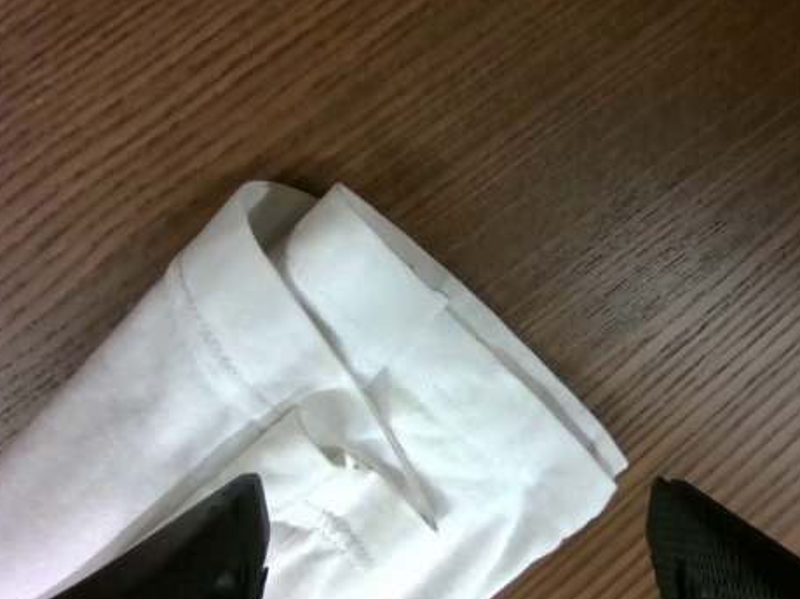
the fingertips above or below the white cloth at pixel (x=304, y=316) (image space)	below
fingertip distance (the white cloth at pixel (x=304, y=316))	2.7 in
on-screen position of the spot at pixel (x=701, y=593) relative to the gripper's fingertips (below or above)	below
